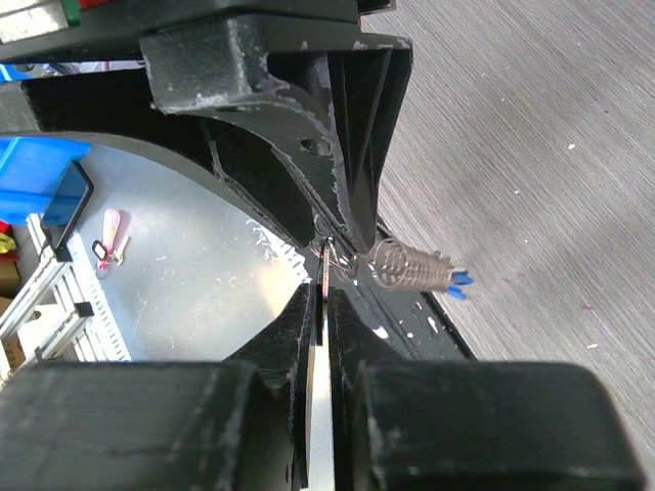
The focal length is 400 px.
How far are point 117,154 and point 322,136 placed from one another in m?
0.686

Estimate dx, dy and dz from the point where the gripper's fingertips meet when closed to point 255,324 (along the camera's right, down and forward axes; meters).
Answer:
(-0.095, 0.088, 0.386)

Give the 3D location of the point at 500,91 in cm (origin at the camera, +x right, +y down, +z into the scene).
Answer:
(17.3, -15.5, 40.0)

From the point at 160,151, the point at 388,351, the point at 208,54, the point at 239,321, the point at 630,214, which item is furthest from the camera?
the point at 239,321

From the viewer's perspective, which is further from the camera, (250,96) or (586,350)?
(586,350)

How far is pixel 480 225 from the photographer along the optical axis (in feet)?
1.338

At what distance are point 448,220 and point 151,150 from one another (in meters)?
0.355

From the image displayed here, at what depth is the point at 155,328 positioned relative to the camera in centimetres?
62.3

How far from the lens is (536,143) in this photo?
0.385 m

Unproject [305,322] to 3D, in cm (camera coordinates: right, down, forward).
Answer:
(-0.6, 2.0, 10.4)

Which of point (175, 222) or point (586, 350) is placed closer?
point (586, 350)

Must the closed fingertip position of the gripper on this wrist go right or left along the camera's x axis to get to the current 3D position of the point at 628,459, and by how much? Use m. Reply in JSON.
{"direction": "right", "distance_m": 0.025}

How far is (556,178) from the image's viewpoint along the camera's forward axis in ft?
1.237

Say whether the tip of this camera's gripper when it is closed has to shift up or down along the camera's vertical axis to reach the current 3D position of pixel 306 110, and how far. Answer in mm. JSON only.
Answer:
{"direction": "up", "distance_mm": 45}

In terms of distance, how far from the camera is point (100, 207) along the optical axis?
0.687 metres

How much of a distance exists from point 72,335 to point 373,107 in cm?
77.1

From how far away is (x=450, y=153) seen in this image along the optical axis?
0.422 m

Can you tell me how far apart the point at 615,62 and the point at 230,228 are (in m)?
0.463

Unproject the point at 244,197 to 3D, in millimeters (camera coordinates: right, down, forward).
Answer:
(-29, -16, 139)

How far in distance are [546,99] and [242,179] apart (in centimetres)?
36.3

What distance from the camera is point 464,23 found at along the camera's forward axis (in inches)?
16.41

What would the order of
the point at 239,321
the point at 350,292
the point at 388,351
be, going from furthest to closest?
1. the point at 239,321
2. the point at 350,292
3. the point at 388,351

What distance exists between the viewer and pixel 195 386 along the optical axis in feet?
0.113

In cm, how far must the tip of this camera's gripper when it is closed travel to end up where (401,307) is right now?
31.1

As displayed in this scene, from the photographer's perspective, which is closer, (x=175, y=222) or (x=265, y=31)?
(x=265, y=31)

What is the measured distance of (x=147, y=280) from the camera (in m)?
0.631

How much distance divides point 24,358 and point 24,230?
1.028ft
